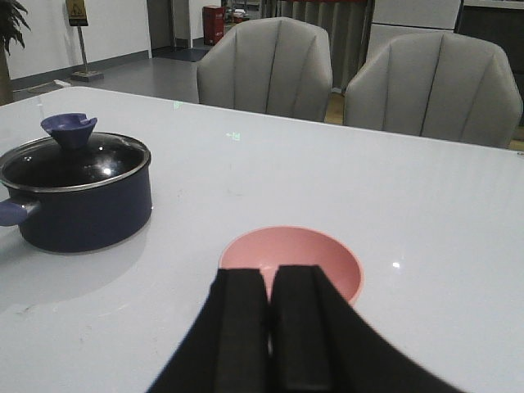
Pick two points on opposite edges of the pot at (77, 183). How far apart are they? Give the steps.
True size ~ 16.6 cm
Opposite edges: (76, 114), (76, 251)
Size in pixels = 251 - 114 = 137 px
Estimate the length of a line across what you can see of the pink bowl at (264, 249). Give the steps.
True size ~ 13.2 cm
Opposite edges: (222, 255), (361, 269)
Size in pixels = sqrt((361 - 222)**2 + (269 - 255)**2) = 140 px
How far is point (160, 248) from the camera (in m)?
0.488
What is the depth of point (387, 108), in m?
1.275
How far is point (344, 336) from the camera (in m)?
0.077
